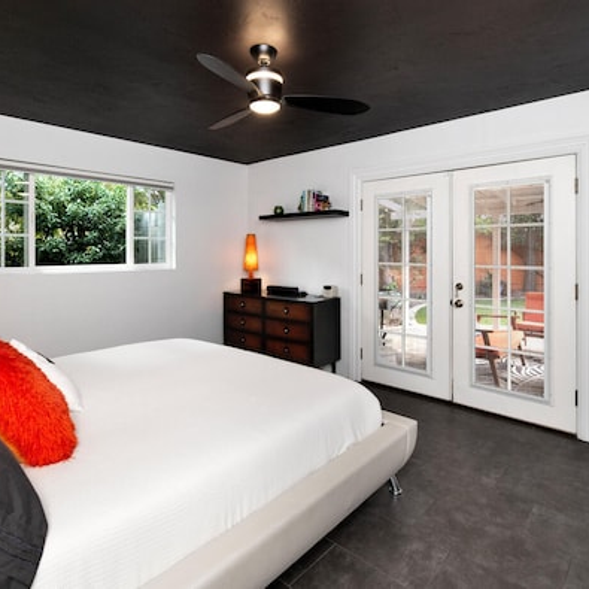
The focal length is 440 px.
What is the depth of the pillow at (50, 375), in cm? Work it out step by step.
Endpoints: (12, 339), (79, 411)
Actual size ≈ 39.8 cm
Size in the image = sqrt((79 - 12)^2 + (411 - 339)^2) = 98 px
Depth = focal length * actual size / size in the image = 440 * 39.8 / 98 = 178.7 cm
